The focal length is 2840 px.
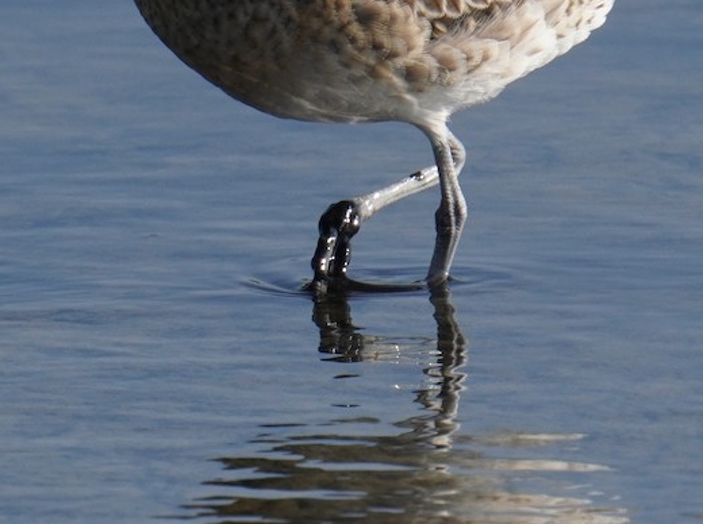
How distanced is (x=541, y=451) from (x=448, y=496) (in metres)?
0.40

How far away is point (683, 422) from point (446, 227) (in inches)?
70.4

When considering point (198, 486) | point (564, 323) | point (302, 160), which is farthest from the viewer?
point (302, 160)

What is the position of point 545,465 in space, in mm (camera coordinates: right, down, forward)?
(520, 545, 7594)

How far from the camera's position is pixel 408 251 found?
994 centimetres

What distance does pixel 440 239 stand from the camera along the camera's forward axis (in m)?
9.43

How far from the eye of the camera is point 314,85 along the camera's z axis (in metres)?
9.46

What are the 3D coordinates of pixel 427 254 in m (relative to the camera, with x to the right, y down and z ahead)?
(0.27, -0.03, 9.89)

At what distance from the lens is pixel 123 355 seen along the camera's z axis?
849 cm

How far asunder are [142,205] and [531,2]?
1.53 m

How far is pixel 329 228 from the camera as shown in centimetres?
929

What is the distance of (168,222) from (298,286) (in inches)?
28.5

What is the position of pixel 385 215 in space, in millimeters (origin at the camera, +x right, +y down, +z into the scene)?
(127, -172, 10486)

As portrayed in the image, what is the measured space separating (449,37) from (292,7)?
1.89 feet

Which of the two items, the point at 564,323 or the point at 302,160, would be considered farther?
the point at 302,160

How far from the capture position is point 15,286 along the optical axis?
9.08 m

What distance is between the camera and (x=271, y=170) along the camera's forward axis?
34.1 ft

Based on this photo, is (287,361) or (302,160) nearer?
(287,361)

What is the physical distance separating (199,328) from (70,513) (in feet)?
5.33

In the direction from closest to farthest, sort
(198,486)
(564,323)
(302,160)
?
1. (198,486)
2. (564,323)
3. (302,160)

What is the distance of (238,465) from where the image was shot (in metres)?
7.61

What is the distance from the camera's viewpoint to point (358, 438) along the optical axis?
786 centimetres
